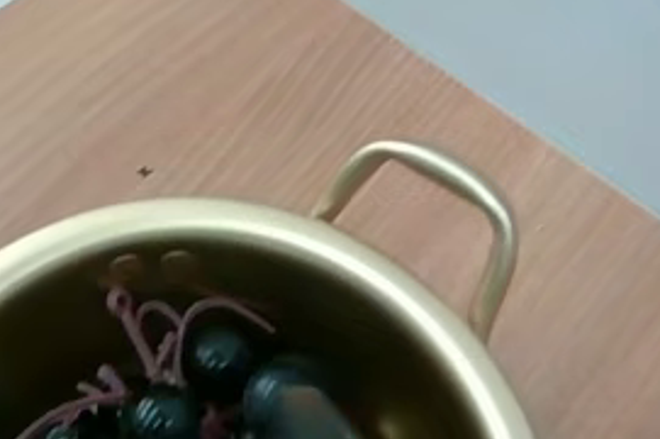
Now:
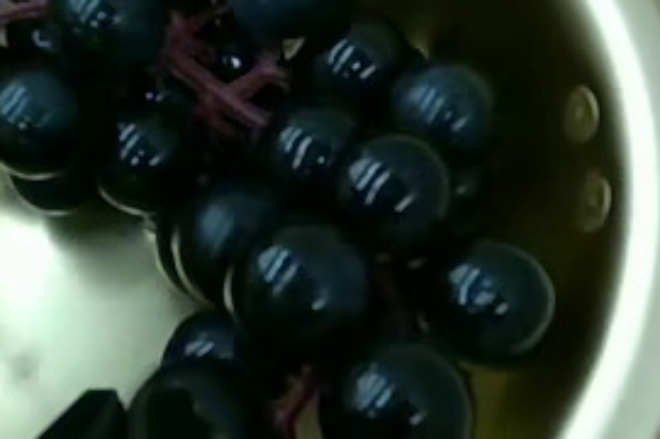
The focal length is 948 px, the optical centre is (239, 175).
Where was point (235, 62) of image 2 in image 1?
out of view
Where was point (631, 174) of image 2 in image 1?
out of view
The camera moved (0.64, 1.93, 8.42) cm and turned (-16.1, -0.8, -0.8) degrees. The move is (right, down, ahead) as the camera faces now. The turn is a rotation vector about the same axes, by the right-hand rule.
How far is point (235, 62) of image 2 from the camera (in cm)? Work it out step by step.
In image 1: out of view, so can't triangulate
Depth ≈ 16.8 cm
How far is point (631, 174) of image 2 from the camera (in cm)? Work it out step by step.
In image 1: out of view, so can't triangulate
Depth ≈ 13.6 cm
